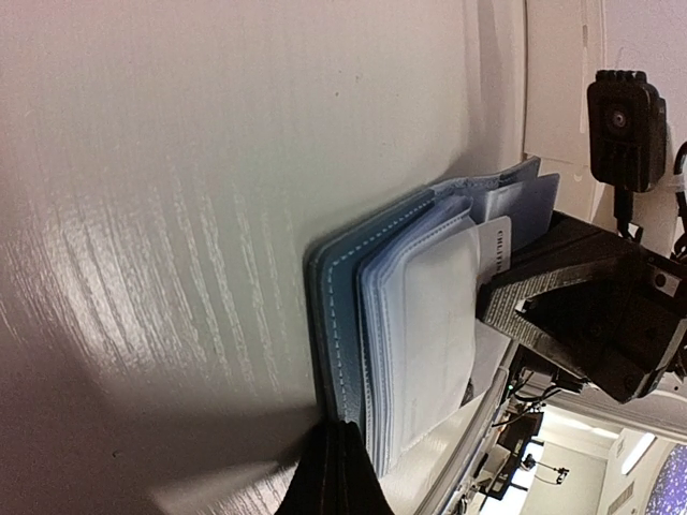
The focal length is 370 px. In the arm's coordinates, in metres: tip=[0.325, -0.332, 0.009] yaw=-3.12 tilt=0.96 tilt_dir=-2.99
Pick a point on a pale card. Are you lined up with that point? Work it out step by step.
Pale card: at (496, 250)
Spot straight below the gripper: (321, 434)
Offset right in the picture ≈ 0.074 m
Offset up in the picture ≈ 0.038 m
Picture right, in the arm's axes = (cos(yaw), sin(yaw)) = (cos(-3.12), sin(-3.12)) = (-1.000, -0.022)
Picture up, in the arm's axes = (-sin(yaw), cos(yaw)) = (0.022, -1.000)
Move = offset right * picture right + offset up * picture up = 0.074 * (-1.000, -0.022) + 0.038 * (0.022, -1.000) = (-0.073, -0.040) m
New position = tip + move = (0.325, -0.332) + (-0.073, -0.040) = (0.252, -0.372) m
Distance to move = sqrt((-0.073)^2 + (-0.040)^2) = 0.083 m
Lined up (within 0.02 m)? 0.083 >= 0.02, so no
